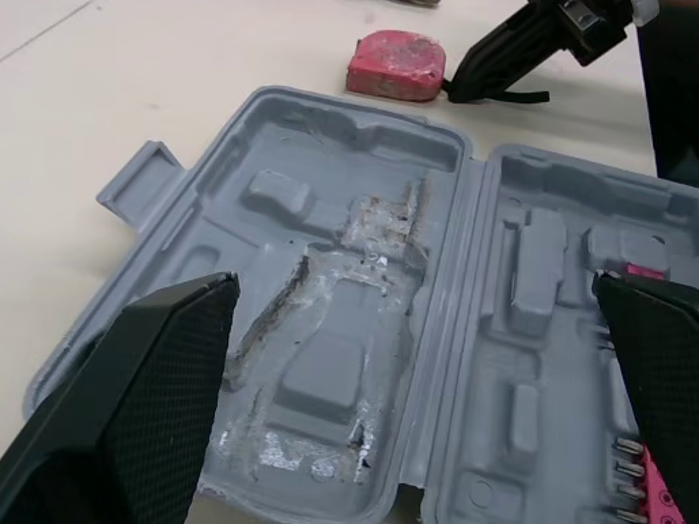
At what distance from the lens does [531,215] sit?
242mm

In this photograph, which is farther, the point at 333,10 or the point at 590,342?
the point at 333,10

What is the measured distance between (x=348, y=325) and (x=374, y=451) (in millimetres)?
49

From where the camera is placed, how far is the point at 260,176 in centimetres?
24.2

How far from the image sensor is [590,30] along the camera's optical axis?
269 millimetres

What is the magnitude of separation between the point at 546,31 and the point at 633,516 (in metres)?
0.25

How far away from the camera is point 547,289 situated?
0.704ft

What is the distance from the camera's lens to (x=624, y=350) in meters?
0.09

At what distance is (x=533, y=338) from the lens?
206 millimetres

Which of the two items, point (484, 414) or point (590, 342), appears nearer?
point (484, 414)

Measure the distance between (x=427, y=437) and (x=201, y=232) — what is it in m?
0.12

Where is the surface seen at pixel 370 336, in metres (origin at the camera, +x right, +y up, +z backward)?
(0.008, -0.028, -0.206)

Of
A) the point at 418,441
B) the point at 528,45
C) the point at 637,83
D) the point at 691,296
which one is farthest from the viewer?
the point at 637,83

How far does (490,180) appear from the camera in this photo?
0.822 ft

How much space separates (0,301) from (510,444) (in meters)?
0.20

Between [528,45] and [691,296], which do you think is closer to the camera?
[691,296]

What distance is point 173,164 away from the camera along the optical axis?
23.2 cm

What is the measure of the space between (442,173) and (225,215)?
10.3 cm

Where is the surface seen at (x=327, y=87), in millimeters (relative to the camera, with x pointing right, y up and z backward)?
(-14, 108, -328)

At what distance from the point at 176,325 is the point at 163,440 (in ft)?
0.05

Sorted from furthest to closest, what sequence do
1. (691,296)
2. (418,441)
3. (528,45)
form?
(528,45)
(418,441)
(691,296)

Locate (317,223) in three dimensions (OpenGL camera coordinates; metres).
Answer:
(-0.014, 0.017, -0.234)

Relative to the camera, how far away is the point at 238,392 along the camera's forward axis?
188mm
